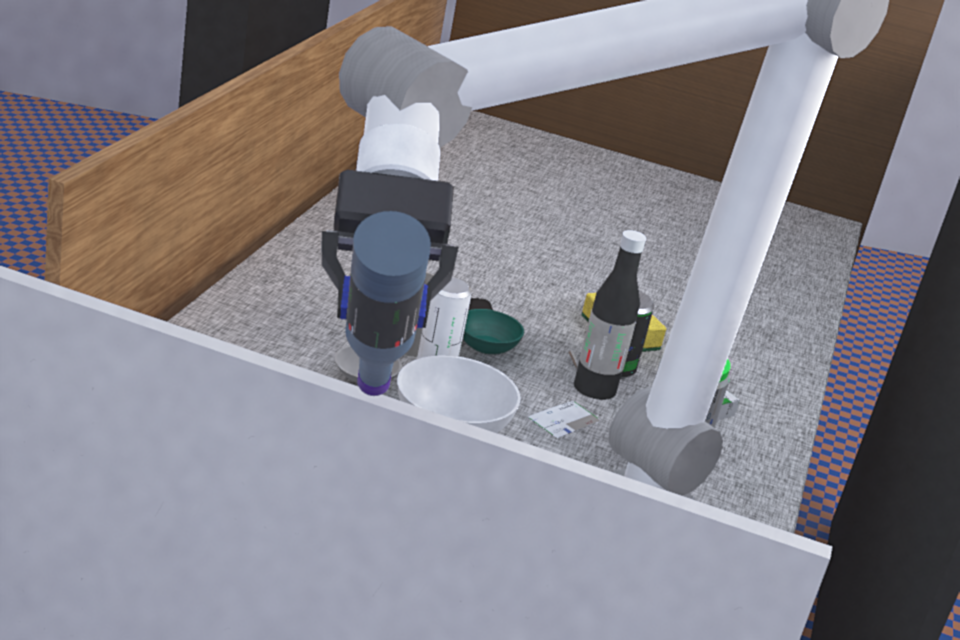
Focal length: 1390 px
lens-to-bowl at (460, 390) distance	177 centimetres
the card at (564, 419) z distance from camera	180 centimetres
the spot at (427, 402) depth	175 centimetres
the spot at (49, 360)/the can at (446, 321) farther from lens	The can at (446, 321)
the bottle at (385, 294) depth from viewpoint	109 centimetres
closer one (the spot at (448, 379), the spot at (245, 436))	The spot at (245, 436)
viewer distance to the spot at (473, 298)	203 centimetres
